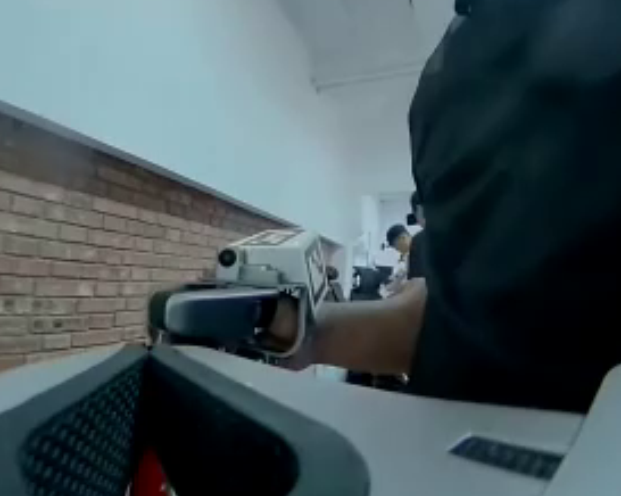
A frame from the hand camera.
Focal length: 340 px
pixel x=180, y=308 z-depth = 20.9 cm
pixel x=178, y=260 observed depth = 148.3 cm
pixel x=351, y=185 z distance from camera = 459.9 cm
